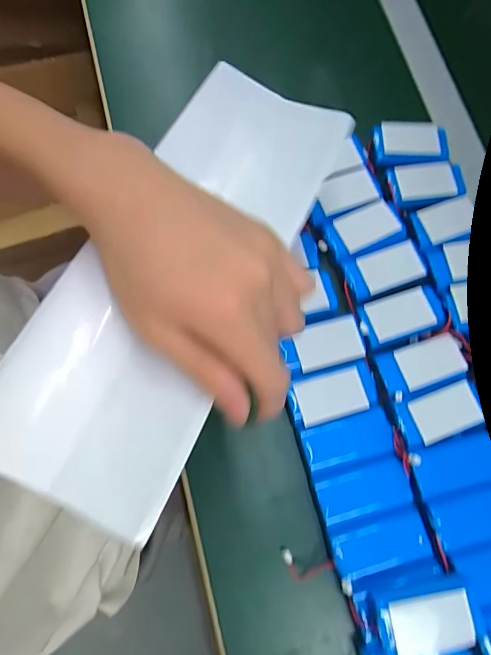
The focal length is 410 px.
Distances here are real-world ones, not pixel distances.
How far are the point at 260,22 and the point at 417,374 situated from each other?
0.60 meters

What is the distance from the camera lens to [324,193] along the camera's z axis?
33.7 centimetres

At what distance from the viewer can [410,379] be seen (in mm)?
307

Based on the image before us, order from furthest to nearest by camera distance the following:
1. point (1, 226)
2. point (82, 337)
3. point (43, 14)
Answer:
1. point (43, 14)
2. point (1, 226)
3. point (82, 337)

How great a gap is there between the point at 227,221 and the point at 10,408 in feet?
0.47

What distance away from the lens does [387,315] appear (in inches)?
12.52

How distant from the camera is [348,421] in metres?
0.30

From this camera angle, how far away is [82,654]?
2.790ft

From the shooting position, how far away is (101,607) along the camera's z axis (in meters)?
0.41

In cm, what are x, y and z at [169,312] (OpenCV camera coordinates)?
(-3.6, -0.7, 19.5)

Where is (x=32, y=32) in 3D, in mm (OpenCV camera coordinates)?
(-512, -710, 975)

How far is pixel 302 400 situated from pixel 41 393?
0.17m

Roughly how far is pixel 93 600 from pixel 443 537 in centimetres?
32.0

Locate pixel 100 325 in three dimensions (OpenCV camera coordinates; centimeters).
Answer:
(-8.4, -0.1, 23.4)

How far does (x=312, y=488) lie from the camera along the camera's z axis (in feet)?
0.96

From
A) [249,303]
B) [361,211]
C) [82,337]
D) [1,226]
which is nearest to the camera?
[249,303]

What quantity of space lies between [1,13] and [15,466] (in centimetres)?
121.2

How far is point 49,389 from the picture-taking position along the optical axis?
217 mm

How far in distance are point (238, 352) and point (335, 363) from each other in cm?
13.4

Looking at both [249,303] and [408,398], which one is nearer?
[249,303]

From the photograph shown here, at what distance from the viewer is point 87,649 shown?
85.4cm

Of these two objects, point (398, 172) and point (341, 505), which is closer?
point (341, 505)
